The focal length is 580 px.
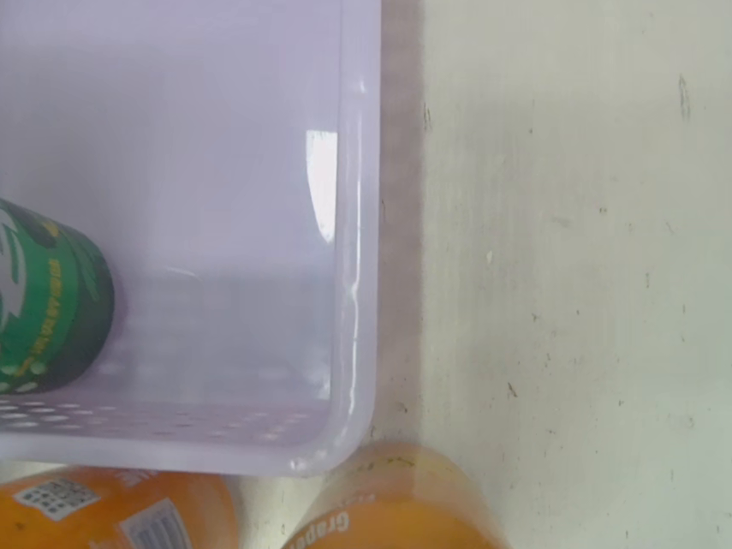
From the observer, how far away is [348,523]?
0.119 metres

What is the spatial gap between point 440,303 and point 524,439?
5.4 cm

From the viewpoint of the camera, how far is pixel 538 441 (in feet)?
0.722

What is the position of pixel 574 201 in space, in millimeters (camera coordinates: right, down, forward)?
(78, -27, 231)

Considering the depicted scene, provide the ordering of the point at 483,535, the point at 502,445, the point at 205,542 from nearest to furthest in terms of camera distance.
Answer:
the point at 483,535 < the point at 205,542 < the point at 502,445

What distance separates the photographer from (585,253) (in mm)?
229

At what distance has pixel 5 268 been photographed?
0.513 ft

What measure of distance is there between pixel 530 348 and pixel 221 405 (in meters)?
0.119

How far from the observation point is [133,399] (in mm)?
222

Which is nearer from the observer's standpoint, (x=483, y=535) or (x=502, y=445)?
(x=483, y=535)

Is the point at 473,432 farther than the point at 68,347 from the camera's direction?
Yes

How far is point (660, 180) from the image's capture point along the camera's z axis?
232 millimetres

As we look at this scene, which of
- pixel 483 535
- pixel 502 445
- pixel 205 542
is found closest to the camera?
pixel 483 535

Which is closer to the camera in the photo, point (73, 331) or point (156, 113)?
point (73, 331)

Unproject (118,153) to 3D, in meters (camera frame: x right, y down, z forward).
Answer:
(-0.108, -0.049, 0.236)

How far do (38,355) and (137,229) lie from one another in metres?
0.068

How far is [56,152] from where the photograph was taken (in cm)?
23.7

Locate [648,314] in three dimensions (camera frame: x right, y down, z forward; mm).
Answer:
(101, 13, 225)

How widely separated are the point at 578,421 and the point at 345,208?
0.407ft

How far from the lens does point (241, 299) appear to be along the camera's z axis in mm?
227

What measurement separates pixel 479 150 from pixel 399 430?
0.107m

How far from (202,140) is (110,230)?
53mm

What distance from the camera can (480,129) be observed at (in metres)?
0.236
